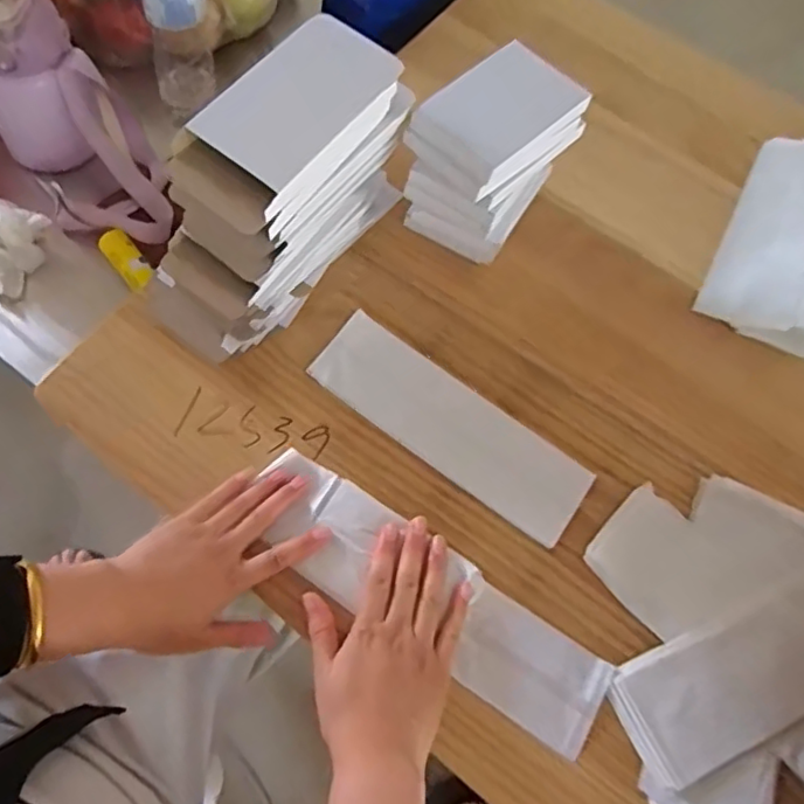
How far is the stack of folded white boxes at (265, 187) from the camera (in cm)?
56.5
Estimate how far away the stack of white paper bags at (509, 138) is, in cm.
61.3
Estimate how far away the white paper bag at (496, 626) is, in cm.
52.8
